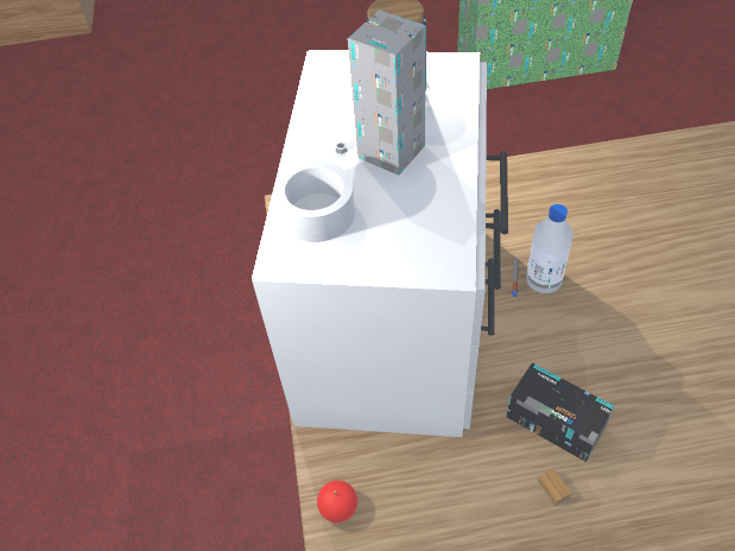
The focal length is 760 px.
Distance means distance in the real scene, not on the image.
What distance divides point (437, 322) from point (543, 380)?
1.018 feet

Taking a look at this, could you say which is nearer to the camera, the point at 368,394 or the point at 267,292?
the point at 267,292

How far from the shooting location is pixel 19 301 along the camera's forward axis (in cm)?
261.6

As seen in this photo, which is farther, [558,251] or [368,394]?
[558,251]

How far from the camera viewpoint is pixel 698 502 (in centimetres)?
114.5

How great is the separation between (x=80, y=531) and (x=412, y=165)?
1.602 metres

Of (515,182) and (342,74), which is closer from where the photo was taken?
(342,74)

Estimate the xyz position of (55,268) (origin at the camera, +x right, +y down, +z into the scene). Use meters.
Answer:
(-1.105, -0.023, 2.696)

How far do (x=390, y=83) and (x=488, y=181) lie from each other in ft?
2.264

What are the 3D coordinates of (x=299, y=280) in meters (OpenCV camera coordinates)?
(-0.084, 0.007, 0.946)

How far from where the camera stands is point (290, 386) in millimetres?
1156

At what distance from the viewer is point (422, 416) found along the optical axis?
118.9 centimetres

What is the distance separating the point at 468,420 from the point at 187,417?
1319 millimetres

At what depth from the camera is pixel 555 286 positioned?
4.552 feet

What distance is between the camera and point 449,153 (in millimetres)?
1071

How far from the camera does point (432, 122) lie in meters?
1.113

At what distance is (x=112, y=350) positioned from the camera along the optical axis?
246.8 cm
